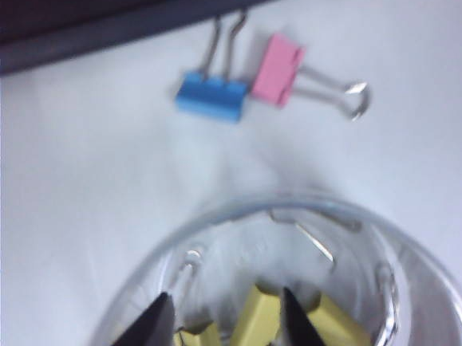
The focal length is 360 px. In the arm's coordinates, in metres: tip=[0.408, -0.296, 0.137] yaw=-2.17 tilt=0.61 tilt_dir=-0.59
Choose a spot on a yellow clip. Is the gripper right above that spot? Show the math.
Yellow clip: pixel (260, 322)
Spot straight below the gripper: (238, 263)
Offset right in the image ≈ 0.010 m
Offset up in the image ≈ -0.021 m
Image right, in the arm's axes = (cos(yaw), sin(yaw)) = (cos(-2.17), sin(-2.17)) = (-0.564, -0.826)
Image up, in the arm's axes = (-sin(yaw), cos(yaw)) = (0.826, -0.564)
Move = offset right × image right + offset up × image up = 0.010 × (-0.564, -0.826) + (-0.021) × (0.826, -0.564) = (-0.023, 0.004) m
Target = tip + move = (0.408, -0.296) + (-0.023, 0.004) = (0.385, -0.292) m
Length of the move = √((-0.023)² + 0.004²) = 0.023 m
Lined up (within 0.02 m)? 0.023 ≥ 0.02, so no
